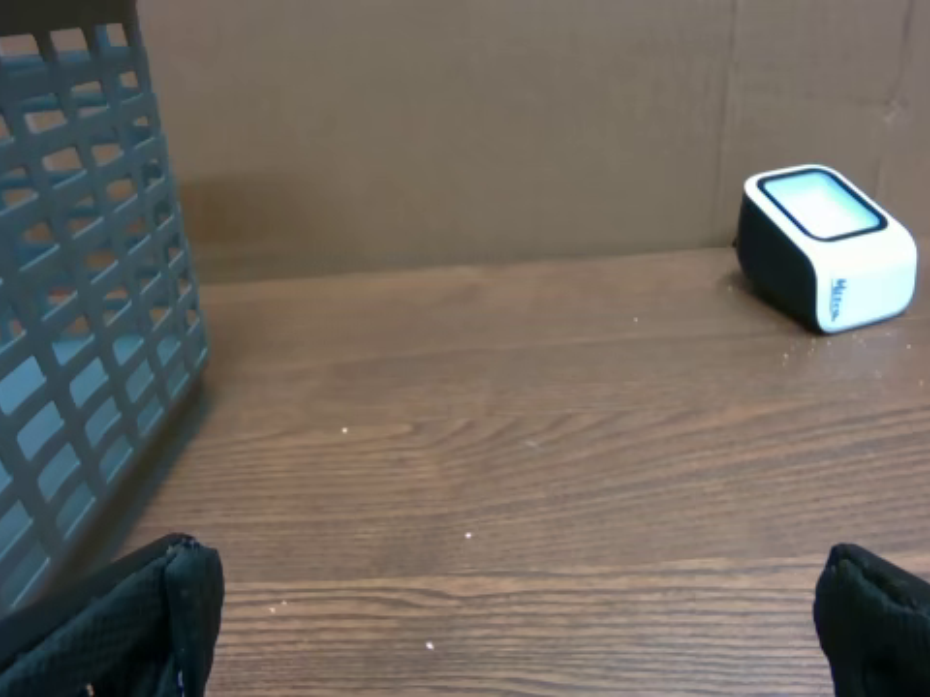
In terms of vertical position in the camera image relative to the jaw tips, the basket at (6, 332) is further up.
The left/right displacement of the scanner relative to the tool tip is 22.1 cm right.
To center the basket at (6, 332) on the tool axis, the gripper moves 20.3 cm left and 3.2 cm down.
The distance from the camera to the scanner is 43.6 cm.
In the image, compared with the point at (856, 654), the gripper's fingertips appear higher.
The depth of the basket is 25.1 cm.
